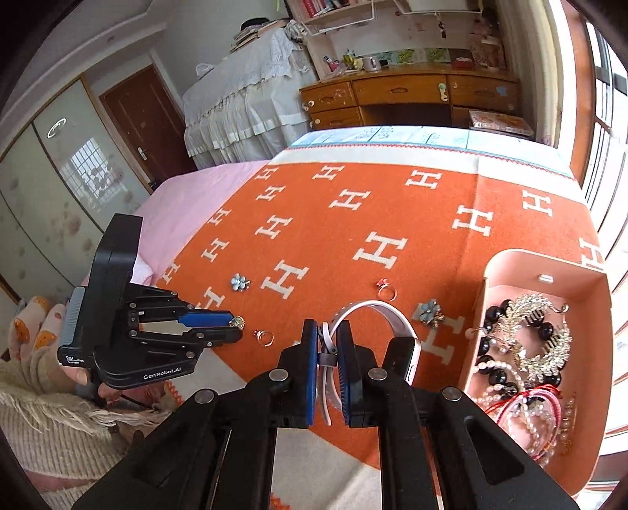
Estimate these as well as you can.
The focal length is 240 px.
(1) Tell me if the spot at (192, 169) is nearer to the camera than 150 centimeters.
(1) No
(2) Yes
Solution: (1)
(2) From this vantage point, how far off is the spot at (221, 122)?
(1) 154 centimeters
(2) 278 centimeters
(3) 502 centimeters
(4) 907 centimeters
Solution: (1)
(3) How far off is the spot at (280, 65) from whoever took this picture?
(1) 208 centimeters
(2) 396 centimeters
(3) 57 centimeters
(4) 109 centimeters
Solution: (4)
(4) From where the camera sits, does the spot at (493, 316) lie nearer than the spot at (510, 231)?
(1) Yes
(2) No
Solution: (1)
